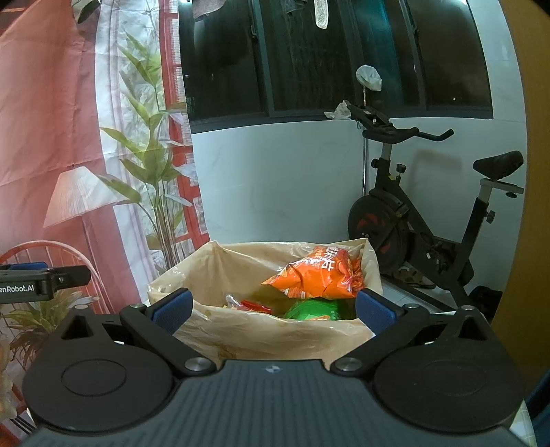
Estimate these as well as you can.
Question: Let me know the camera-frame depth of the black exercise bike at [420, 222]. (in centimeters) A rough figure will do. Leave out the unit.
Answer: 108

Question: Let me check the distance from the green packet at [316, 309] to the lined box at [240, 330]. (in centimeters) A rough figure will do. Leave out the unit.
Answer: 11

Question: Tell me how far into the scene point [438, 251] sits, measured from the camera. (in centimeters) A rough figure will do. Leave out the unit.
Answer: 95

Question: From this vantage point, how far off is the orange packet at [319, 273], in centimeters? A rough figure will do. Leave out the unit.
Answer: 31

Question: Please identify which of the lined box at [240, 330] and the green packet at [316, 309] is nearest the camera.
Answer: lined box

